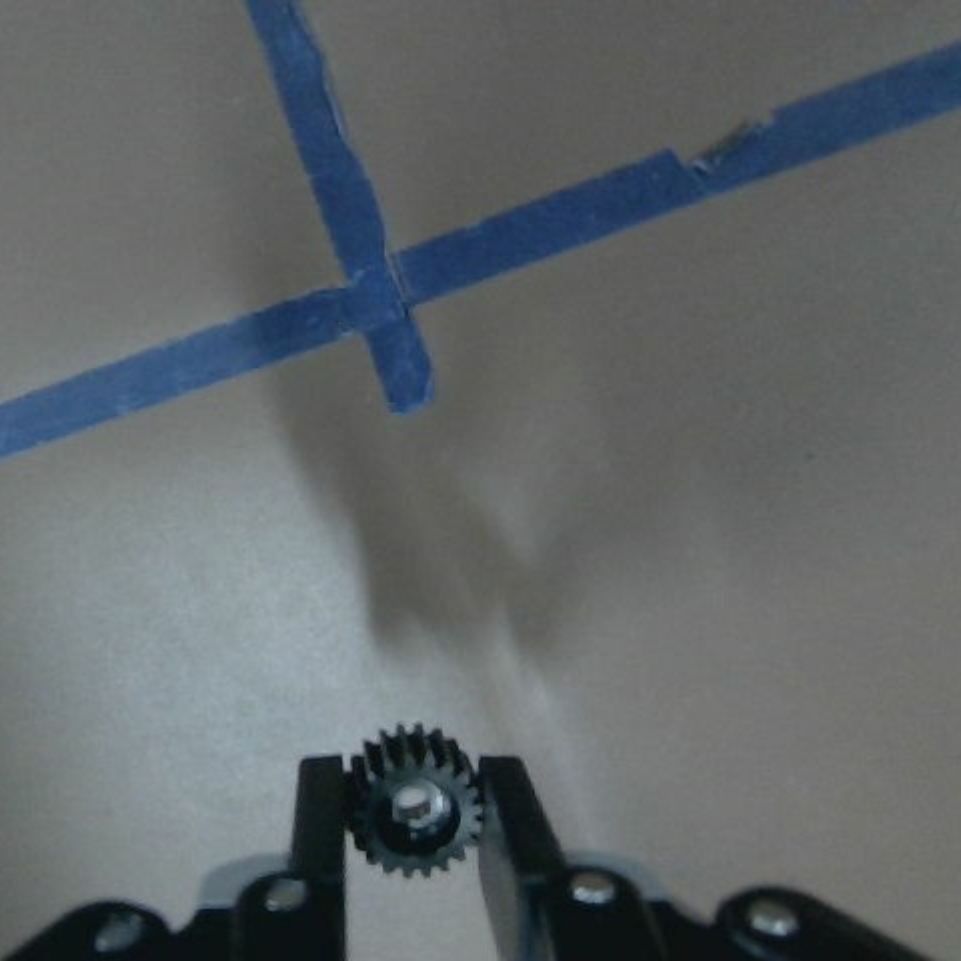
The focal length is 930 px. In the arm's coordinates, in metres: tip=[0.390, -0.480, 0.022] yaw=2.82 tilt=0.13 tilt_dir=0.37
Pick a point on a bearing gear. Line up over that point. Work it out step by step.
Bearing gear: pixel (413, 813)
Where the gripper would land: (411, 815)
Error right in the picture: about 0.001 m
Error up in the picture: about 0.003 m
Picture right, in the arm's axes = (cos(yaw), sin(yaw)) = (cos(2.82), sin(2.82)) = (-0.949, 0.316)
Picture up, in the arm's axes = (-sin(yaw), cos(yaw)) = (-0.316, -0.949)
Move = error right * picture right + error up * picture up = 0.001 * (-0.949, 0.316) + 0.003 * (-0.316, -0.949) = (-0.002, -0.003) m
Goal = tip + move = (0.390, -0.480) + (-0.002, -0.003) = (0.388, -0.483) m
Distance to move = sqrt((-0.002)^2 + (-0.003)^2) = 0.004 m
Already lined up (within 0.02 m)? 0.004 < 0.02, so yes
